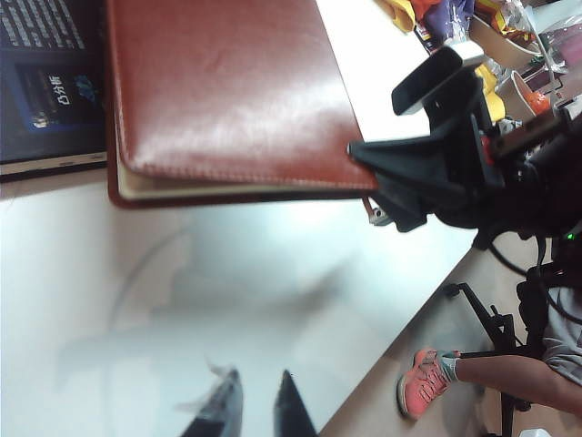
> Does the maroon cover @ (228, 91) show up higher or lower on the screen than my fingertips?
higher
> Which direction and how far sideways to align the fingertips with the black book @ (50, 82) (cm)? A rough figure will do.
left 14 cm
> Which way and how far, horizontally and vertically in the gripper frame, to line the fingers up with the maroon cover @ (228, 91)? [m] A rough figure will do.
left 0.03 m, then up 0.03 m
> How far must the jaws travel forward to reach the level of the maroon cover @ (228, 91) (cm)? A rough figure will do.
about 16 cm
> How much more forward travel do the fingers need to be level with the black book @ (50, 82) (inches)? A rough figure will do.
about 8 in
